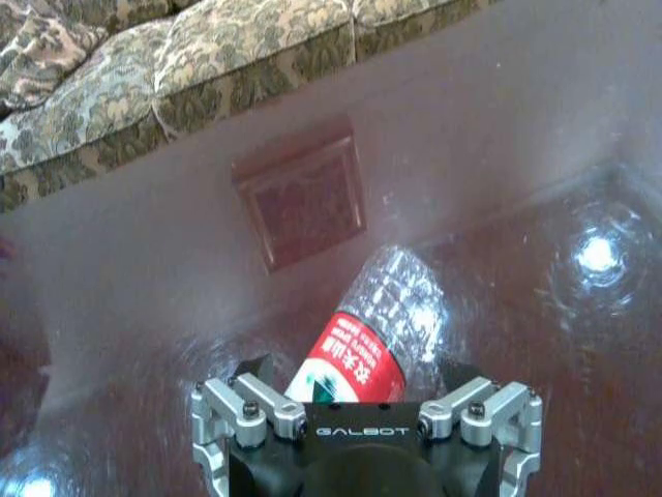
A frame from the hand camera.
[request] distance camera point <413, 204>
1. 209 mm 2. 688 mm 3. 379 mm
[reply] 3.
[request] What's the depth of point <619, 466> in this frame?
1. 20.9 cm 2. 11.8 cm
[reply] 1.
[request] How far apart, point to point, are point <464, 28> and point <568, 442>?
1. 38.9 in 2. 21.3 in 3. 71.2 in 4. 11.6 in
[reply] 2.
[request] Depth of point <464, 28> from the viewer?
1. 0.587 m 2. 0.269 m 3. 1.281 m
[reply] 1.
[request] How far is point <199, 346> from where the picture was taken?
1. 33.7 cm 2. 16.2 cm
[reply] 1.
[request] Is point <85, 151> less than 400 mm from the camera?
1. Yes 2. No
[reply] 2.
